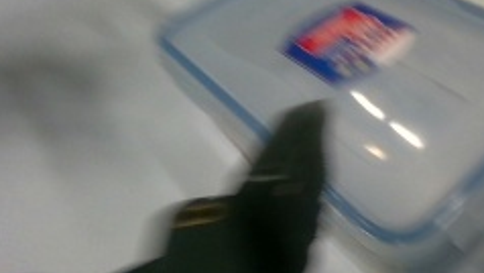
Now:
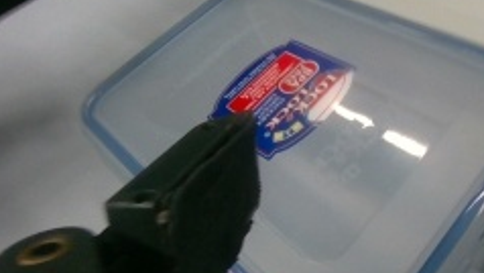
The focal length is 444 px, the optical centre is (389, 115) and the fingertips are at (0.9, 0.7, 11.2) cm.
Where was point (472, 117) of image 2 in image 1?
out of view
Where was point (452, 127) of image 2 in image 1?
out of view
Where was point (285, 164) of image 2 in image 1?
[355, 95]
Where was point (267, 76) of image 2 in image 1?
[334, 25]
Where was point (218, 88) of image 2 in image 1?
[288, 29]
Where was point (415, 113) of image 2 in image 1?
[467, 68]
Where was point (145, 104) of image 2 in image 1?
[218, 36]
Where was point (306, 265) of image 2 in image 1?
[370, 173]
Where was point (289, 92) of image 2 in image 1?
[356, 40]
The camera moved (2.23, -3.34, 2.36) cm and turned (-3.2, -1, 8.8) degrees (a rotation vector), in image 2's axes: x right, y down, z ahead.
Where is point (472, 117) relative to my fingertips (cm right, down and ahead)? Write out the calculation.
Same point in image 1: out of view, so can't triangulate
Depth by eye ≈ 15.3 cm
Right of the camera = (x - centre x) × depth / focal length = (472 - 389) × 15.3 / 444 = 2.9 cm
Down from the camera = (y - centre y) × depth / focal length = (117 - 115) × 15.3 / 444 = 0.1 cm
Offset = (right, down, depth) - fingertips = (2.9, 0.1, 15.3) - (0.9, 0.7, 11.2) = (2.0, -0.6, 4.1) cm
Is that point where the fingertips would close? no
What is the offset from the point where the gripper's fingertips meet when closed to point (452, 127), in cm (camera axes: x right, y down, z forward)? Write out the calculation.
Same point in image 1: out of view, so can't triangulate
Depth by eye ≈ 15.2 cm
Right of the camera = (x - centre x) × depth / focal length = (452 - 389) × 15.2 / 444 = 2.2 cm
Down from the camera = (y - centre y) × depth / focal length = (127 - 115) × 15.2 / 444 = 0.4 cm
Offset = (right, down, depth) - fingertips = (2.2, 0.4, 15.2) - (0.9, 0.7, 11.2) = (1.3, -0.3, 4.0) cm
Is that point where the fingertips would close? no
